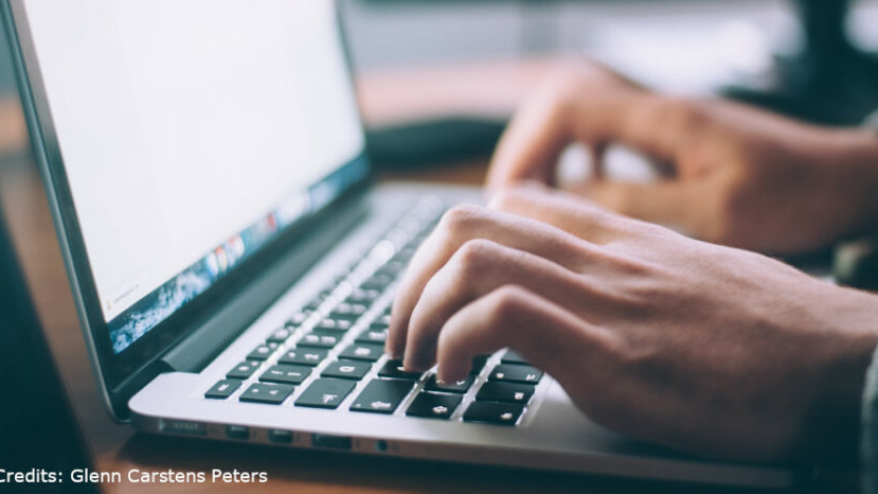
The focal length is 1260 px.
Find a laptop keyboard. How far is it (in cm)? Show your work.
Position in the image: (358, 362)
Edges: (257, 346), (540, 374)
Span in pixels = sqrt((540 - 257)^2 + (374 - 346)^2) = 284 px
True span: about 9.5 cm
Distance from the camera = focal length * true span / span in pixels = 1260 * 9.5 / 284 = 42.1 cm
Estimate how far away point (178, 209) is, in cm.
45.4
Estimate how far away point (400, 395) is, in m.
0.41
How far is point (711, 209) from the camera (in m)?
0.55
